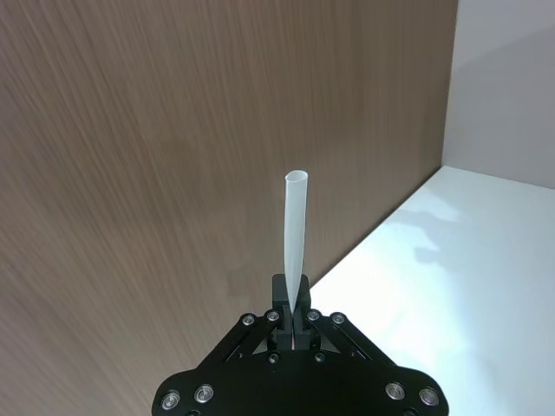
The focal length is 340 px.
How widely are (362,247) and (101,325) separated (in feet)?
1.309

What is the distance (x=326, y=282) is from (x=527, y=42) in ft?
1.590

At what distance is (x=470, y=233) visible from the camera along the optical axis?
0.550 metres

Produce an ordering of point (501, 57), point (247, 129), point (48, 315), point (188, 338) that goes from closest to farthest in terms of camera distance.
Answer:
point (48, 315), point (247, 129), point (188, 338), point (501, 57)

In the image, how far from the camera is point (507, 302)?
43.3cm

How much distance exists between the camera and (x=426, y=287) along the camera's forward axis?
476 millimetres

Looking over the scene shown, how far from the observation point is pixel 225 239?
0.360m

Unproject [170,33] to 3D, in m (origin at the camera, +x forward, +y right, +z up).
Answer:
(0.255, -0.081, 0.134)

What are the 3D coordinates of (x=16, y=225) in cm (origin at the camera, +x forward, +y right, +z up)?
(22.4, -17.2, -0.9)

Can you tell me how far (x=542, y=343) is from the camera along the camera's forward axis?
0.380 m

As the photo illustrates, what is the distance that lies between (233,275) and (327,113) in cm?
22.3

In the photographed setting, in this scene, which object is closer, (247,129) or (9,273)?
(9,273)

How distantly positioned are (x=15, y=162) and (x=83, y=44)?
0.087 meters

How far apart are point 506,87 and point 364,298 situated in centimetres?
44.0

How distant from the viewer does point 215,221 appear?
1.126ft

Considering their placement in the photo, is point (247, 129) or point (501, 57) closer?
point (247, 129)

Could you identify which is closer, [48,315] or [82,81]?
[82,81]

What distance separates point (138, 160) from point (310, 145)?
0.693ft

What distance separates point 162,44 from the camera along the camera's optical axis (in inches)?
9.98

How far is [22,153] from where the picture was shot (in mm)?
214

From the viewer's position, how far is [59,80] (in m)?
0.216

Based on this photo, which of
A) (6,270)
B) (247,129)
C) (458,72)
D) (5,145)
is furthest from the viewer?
(458,72)

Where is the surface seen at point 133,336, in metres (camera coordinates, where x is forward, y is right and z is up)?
(0.315, -0.134, -0.116)
